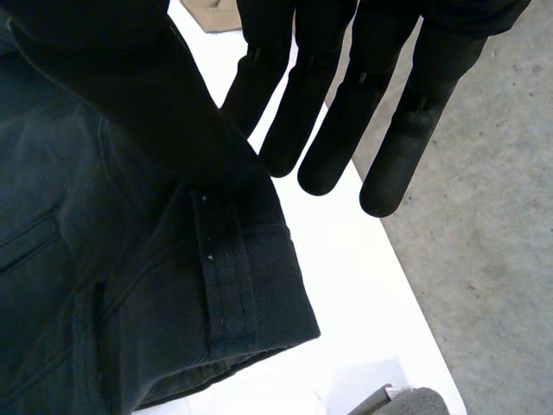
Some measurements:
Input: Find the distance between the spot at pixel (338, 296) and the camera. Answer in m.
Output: Around 0.520 m.
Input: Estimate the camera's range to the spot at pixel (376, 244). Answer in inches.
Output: Around 26.8 in.
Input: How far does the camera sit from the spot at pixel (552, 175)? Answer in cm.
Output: Around 53.4 cm.
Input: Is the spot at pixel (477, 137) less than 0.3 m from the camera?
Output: No.
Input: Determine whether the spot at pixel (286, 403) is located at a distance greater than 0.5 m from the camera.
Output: No.
